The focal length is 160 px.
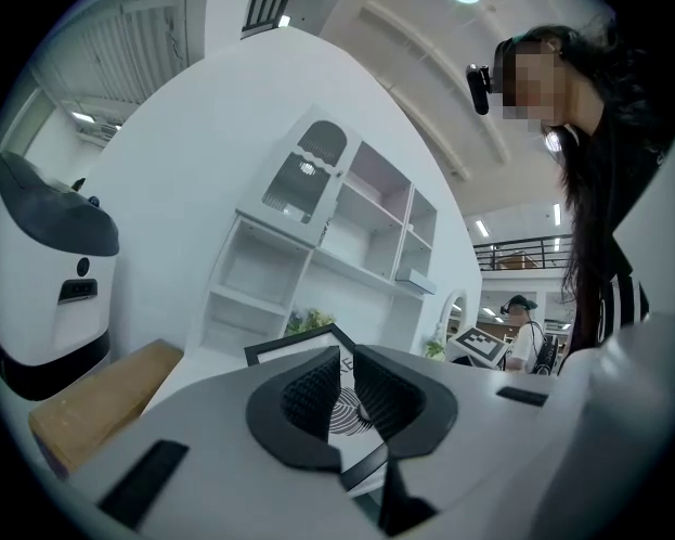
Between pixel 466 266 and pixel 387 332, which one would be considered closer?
pixel 387 332

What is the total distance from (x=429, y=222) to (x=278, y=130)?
1.155 meters

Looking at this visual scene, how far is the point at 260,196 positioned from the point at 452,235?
190.4 cm

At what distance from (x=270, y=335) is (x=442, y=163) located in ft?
20.935

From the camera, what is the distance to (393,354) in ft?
0.299

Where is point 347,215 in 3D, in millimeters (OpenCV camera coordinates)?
(55, -316, 912)

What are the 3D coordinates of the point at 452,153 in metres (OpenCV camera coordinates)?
(3.620, -3.714, 3.863)

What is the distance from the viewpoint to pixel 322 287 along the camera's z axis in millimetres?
873

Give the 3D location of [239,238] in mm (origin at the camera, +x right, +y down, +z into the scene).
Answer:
(-392, -128, 599)

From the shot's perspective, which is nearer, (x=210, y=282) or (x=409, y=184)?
(x=210, y=282)

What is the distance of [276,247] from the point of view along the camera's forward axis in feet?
2.436

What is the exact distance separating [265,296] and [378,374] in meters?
0.763

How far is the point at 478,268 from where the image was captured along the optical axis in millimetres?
2009

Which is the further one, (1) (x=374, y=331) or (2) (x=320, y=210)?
(1) (x=374, y=331)

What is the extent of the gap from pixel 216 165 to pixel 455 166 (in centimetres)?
629.7

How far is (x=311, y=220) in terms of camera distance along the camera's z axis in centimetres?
58.6

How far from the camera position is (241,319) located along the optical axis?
0.691m

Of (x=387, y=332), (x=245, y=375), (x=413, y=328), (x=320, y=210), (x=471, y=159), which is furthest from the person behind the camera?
(x=471, y=159)

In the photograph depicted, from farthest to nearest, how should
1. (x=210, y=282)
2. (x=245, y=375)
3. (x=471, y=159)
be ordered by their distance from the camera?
(x=471, y=159) → (x=210, y=282) → (x=245, y=375)

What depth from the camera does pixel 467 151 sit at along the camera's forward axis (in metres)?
3.560

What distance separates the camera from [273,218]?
524mm

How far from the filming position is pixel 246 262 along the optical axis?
2.322 feet

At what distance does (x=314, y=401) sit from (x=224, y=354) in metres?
0.653
